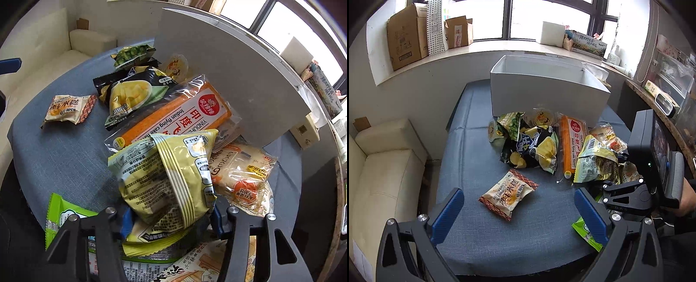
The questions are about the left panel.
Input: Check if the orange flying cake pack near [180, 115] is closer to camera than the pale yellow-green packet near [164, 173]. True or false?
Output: False
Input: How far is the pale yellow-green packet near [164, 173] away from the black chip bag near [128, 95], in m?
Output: 0.099 metres
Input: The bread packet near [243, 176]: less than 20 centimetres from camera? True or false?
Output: True
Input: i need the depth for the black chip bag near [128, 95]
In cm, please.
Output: 13.2 centimetres
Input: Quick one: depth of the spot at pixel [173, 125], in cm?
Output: 13.4 centimetres
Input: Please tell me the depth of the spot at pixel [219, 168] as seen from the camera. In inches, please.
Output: 5.0 inches
